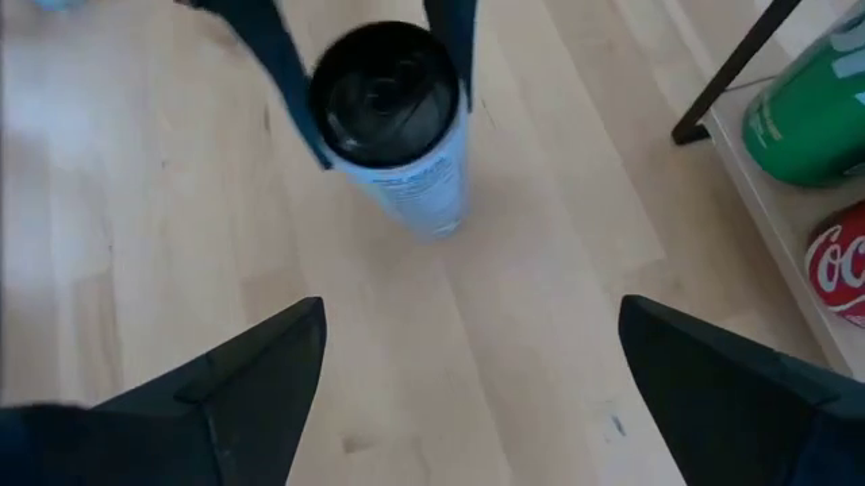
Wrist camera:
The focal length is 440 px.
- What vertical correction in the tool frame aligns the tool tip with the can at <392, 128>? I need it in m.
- The gripper should go 0.038 metres up.
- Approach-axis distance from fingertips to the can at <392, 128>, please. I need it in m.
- About 0.064 metres.
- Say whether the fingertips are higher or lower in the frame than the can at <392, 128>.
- The fingertips are lower in the frame.
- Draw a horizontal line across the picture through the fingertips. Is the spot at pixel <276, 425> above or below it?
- The spot at pixel <276, 425> appears below the fingertips in the picture.
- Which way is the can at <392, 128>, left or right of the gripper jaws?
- Left, judging by the image.
